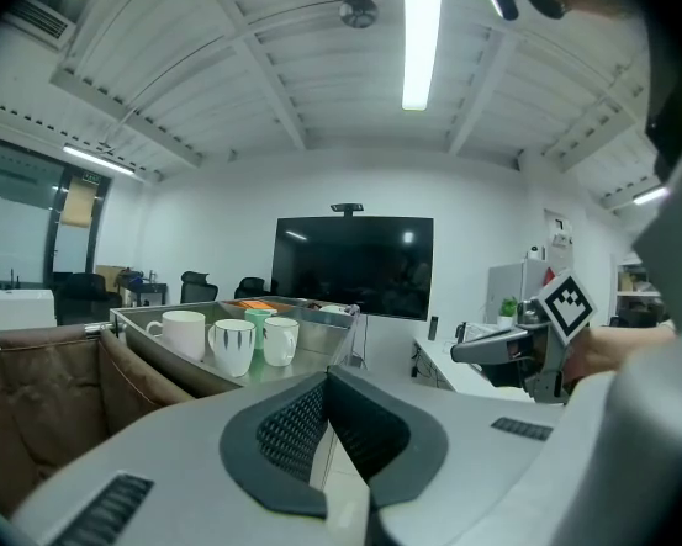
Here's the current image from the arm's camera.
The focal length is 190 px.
| pixel x=241, y=158 camera distance | 214 centimeters |
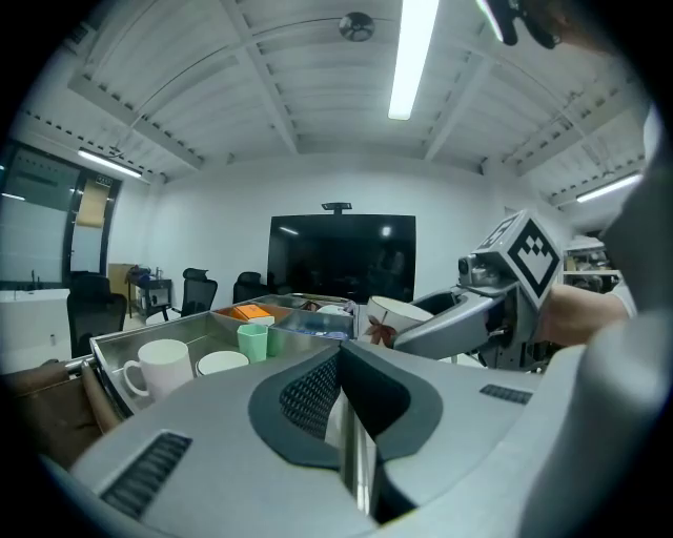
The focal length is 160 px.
| pixel x=262, y=304 camera distance | 61 centimeters |
